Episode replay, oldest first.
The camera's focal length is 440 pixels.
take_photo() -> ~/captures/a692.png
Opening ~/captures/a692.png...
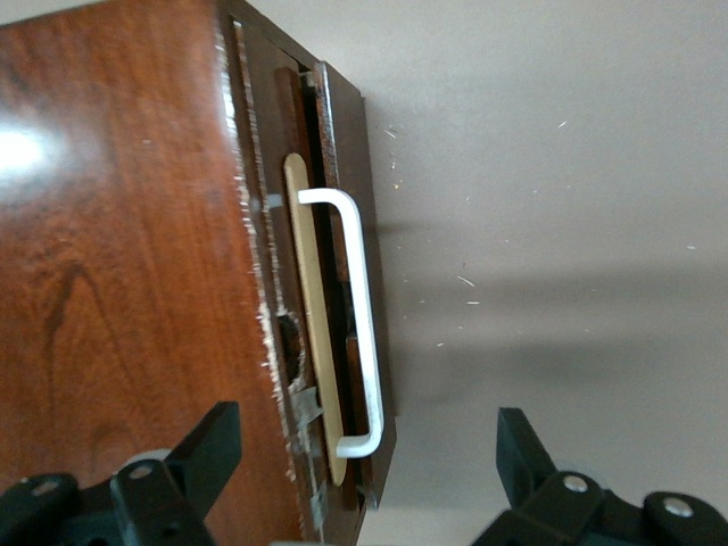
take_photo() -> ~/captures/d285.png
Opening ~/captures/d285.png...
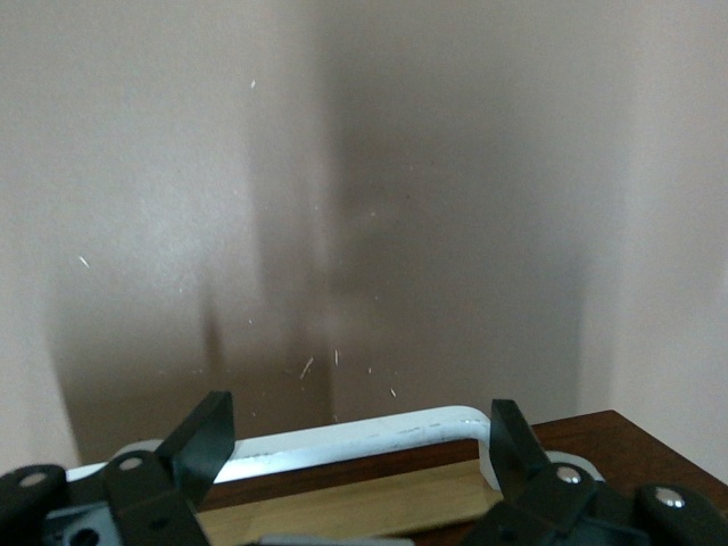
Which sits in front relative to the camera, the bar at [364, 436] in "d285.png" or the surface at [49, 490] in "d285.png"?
the surface at [49, 490] in "d285.png"
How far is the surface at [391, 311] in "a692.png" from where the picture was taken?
The camera is 41.3 cm from the surface at [391, 311] in "a692.png".
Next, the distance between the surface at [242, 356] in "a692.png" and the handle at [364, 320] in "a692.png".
About 6.9 cm.
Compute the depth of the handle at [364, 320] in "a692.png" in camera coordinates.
Roughly 24.7 cm from the viewpoint.
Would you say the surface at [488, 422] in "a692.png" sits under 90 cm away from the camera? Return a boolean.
true
